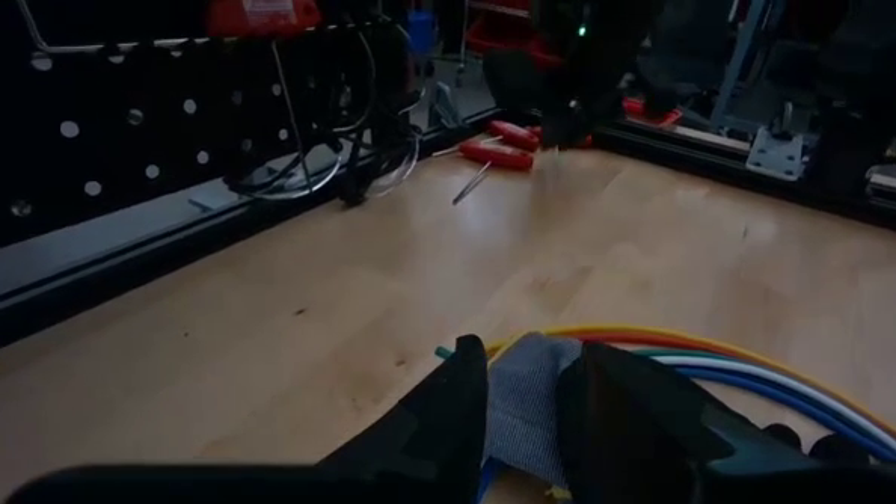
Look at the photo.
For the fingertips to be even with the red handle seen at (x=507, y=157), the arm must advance 40 centimetres.
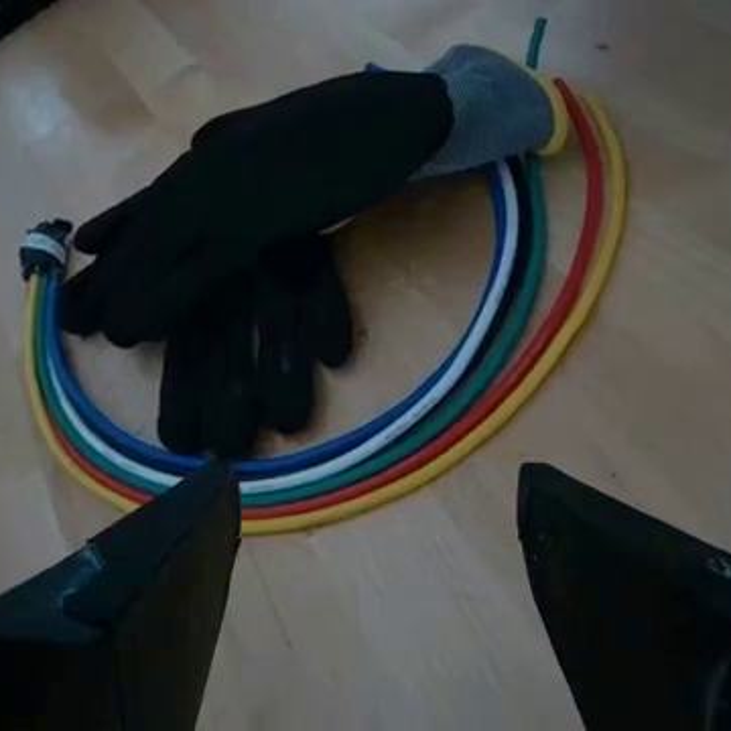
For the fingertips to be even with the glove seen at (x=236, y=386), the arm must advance 14 centimetres.
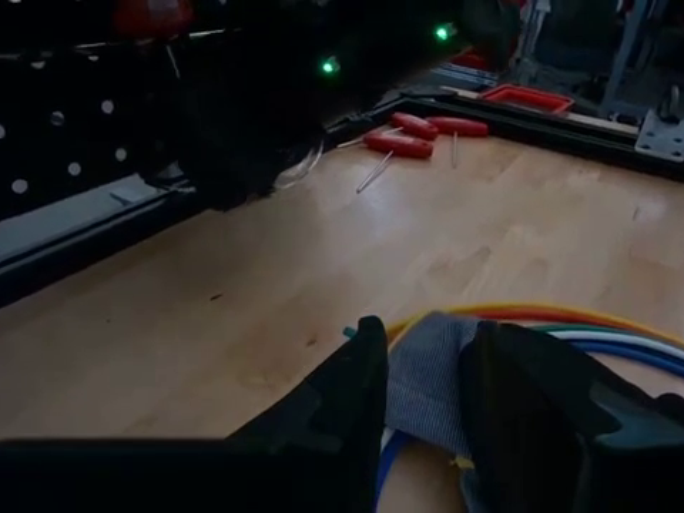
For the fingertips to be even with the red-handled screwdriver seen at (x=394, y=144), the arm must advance 41 centimetres.
